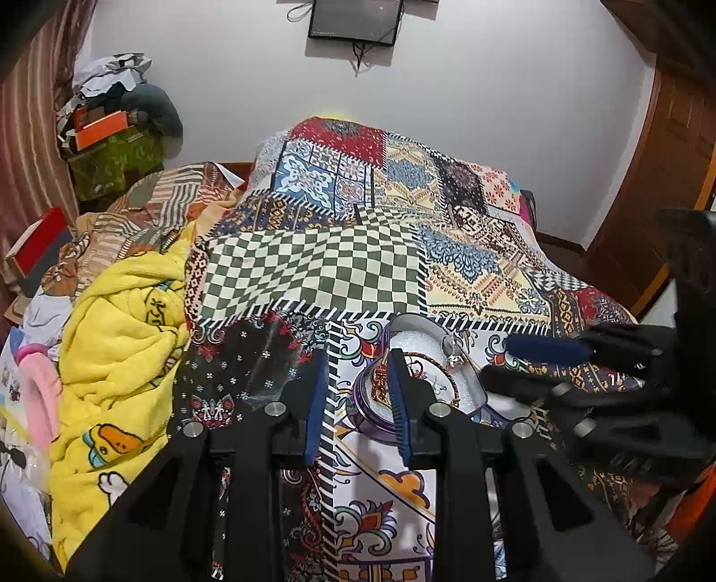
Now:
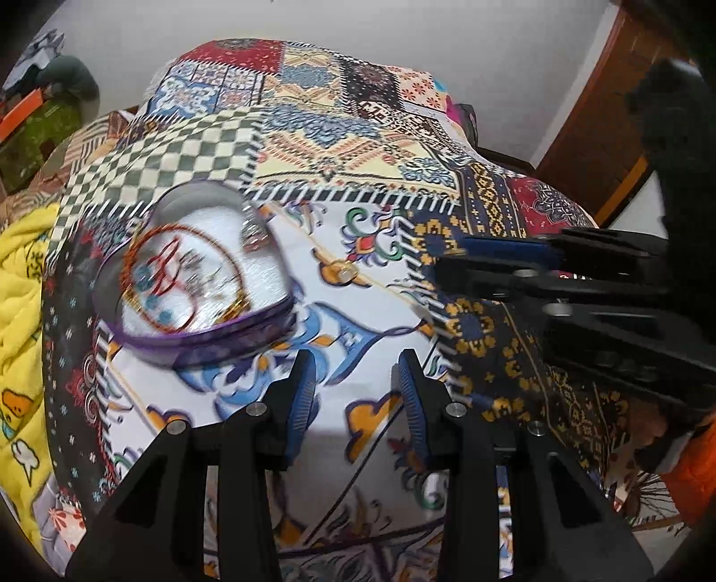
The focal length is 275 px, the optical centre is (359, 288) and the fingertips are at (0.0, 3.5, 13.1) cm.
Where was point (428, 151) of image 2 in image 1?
[527, 280]
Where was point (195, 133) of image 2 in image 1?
[371, 251]
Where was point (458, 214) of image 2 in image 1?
[549, 334]
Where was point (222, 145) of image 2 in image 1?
[396, 268]
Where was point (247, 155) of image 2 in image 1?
[417, 282]
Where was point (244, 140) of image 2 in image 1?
[413, 268]
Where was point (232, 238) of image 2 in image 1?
[439, 358]
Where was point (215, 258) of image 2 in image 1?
[443, 377]
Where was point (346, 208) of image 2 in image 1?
[489, 335]
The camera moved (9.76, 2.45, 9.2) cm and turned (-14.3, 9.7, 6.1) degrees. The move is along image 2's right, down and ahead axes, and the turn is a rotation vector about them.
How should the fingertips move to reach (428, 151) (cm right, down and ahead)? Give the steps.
In image 1: (527, 280)
Lens distortion: too large to triangulate
Estimated depth ≈ 25.5 cm
Right of the camera ≈ 7.2 cm
Down from the camera ≈ -14.2 cm
Offset = (right, down, depth) - fingertips = (7.2, -14.2, 25.5) - (0.0, 3.5, 13.1) = (7.2, -17.7, 12.4) cm
Between the fingers? no
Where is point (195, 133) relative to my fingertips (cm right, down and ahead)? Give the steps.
In image 1: (371, 251)
Lens distortion: too large to triangulate
Estimated depth ≈ 17.6 cm
Right of the camera ≈ -13.9 cm
Down from the camera ≈ -13.2 cm
Offset = (right, down, depth) - fingertips = (-13.9, -13.2, 17.6) - (0.0, 3.5, 13.1) = (-13.9, -16.7, 4.5) cm
Between the fingers? no
